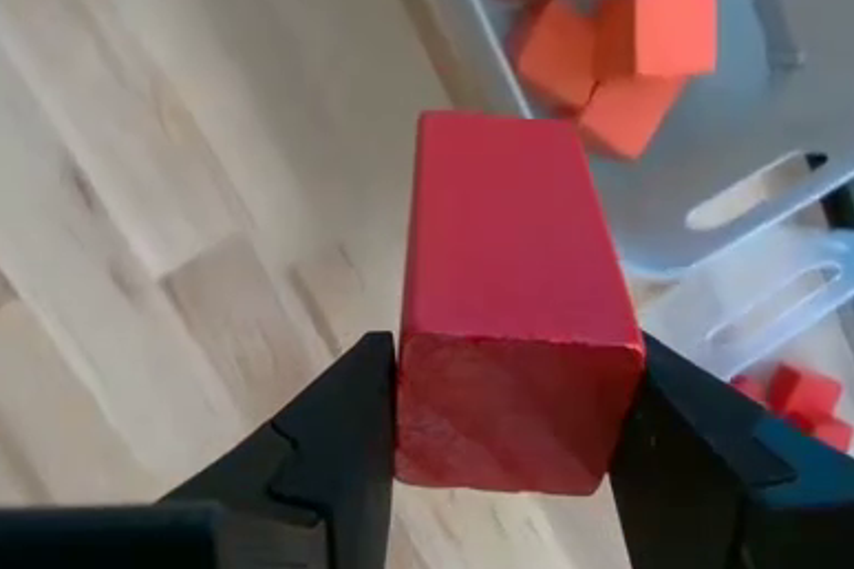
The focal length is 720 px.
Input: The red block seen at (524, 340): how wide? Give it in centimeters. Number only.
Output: 2.8
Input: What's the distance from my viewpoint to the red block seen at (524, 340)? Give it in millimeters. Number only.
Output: 83
